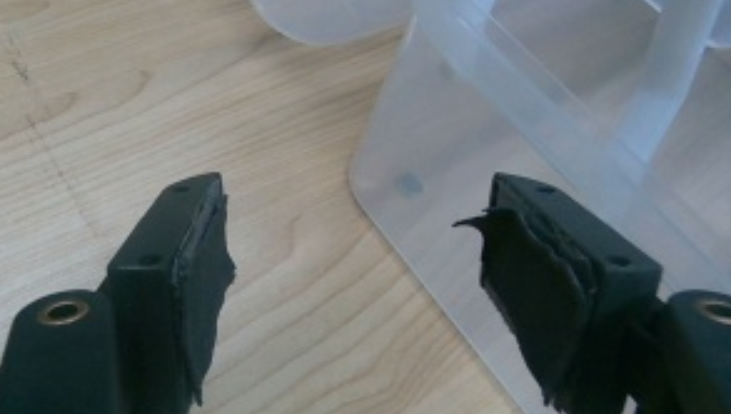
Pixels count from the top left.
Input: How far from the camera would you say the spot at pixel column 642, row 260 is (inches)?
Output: Roughly 3.3 inches from the viewpoint.
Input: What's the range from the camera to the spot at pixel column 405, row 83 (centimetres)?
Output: 18.8 centimetres from the camera.
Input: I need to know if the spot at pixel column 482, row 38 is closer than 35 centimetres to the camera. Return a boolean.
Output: true
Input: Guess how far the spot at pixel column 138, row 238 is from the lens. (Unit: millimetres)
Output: 83 millimetres from the camera.
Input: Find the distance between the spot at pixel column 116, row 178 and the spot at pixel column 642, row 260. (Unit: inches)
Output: Just about 7.3 inches.
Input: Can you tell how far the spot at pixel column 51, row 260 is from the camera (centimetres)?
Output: Roughly 18.1 centimetres.
